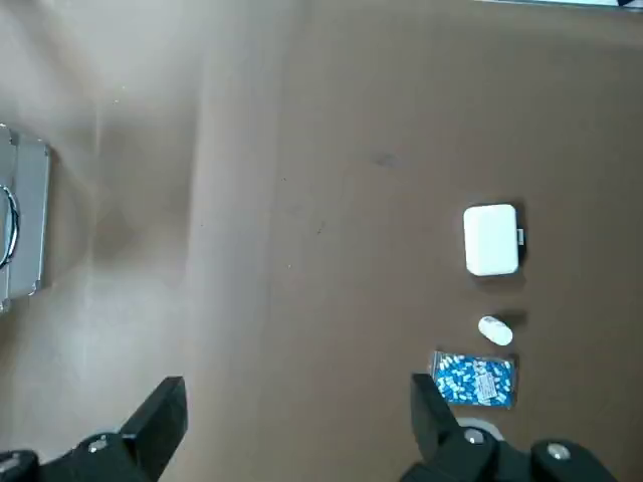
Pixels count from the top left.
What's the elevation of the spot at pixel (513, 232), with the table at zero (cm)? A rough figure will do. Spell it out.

Four centimetres

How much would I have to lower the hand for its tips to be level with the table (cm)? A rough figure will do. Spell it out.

Forty-eight centimetres

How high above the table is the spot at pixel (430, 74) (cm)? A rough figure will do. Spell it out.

Zero centimetres

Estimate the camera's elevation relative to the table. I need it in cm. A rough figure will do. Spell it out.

Sixty-four centimetres

